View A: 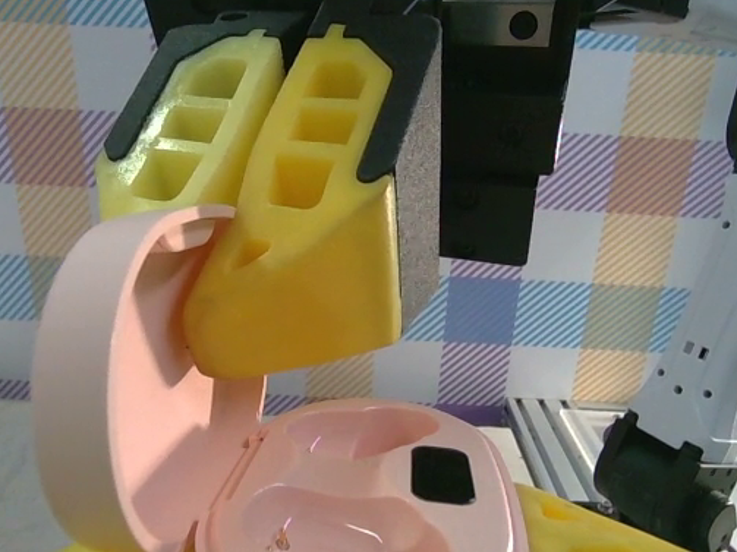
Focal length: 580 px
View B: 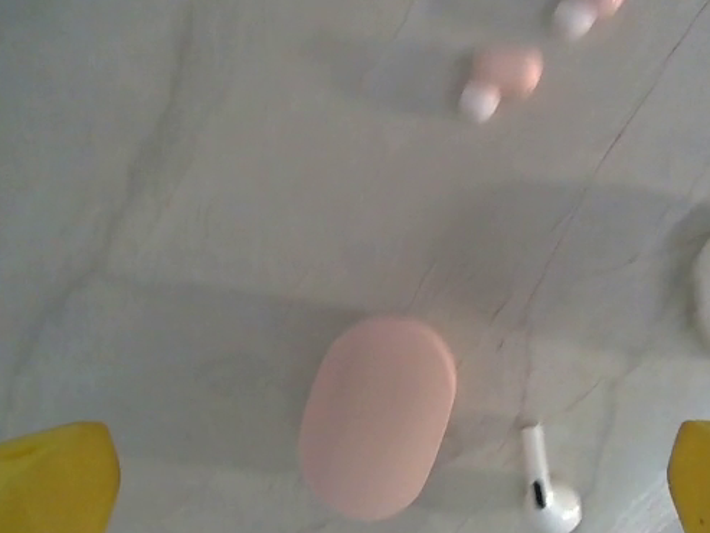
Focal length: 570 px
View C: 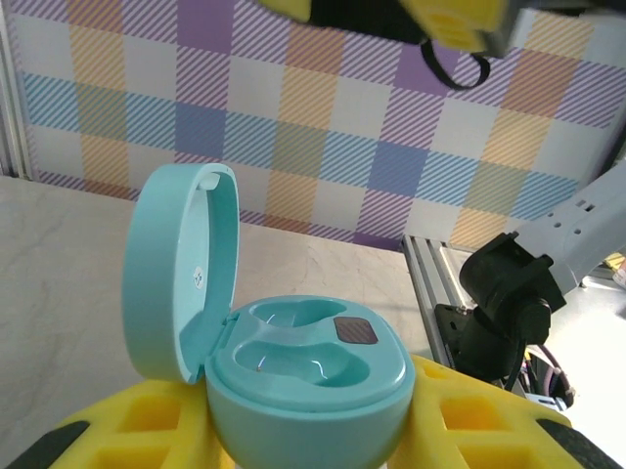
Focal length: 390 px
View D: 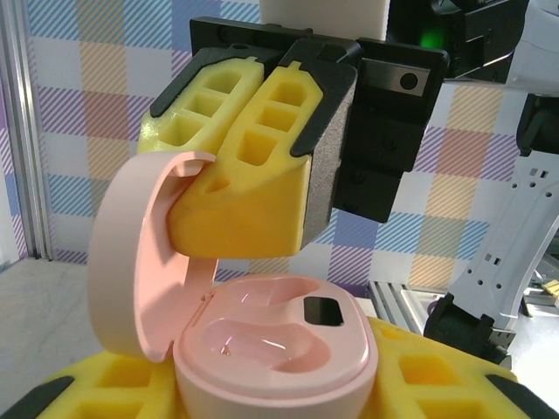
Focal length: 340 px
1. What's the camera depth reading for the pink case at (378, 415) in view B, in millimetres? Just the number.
163
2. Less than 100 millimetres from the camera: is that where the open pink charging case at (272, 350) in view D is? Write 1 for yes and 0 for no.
1
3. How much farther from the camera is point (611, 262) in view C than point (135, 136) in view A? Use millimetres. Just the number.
651
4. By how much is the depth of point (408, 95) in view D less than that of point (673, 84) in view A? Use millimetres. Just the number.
525
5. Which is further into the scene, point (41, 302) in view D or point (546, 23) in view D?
point (41, 302) in view D
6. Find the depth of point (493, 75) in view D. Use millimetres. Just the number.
216
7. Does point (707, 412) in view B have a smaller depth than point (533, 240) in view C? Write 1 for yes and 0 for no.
1
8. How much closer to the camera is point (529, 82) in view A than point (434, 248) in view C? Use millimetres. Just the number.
556
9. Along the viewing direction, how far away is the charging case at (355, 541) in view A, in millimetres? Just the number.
73
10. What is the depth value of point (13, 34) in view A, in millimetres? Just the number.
636
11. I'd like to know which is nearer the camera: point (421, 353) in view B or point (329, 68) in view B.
point (421, 353) in view B
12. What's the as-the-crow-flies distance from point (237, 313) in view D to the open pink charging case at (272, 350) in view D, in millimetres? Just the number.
12
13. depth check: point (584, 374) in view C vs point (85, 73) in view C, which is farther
point (85, 73) in view C
